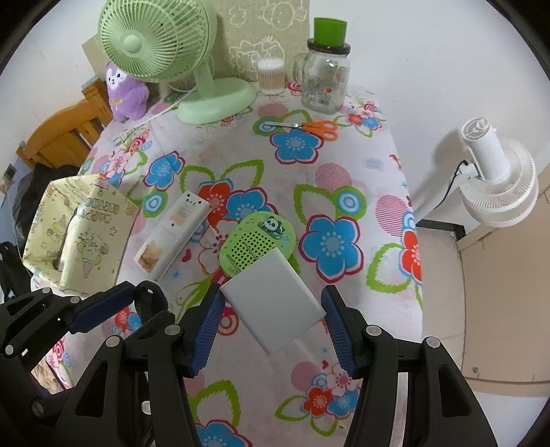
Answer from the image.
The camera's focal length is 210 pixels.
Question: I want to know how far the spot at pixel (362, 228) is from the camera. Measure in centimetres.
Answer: 25.5 centimetres

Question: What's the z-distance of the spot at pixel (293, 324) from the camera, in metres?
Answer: 0.101 metres

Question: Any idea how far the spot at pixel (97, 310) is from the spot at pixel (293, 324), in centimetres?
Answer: 11.9 centimetres

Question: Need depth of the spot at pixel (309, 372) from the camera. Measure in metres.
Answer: 0.194 metres

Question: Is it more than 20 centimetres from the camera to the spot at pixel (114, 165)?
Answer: Yes

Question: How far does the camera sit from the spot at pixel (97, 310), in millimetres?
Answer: 91 millimetres

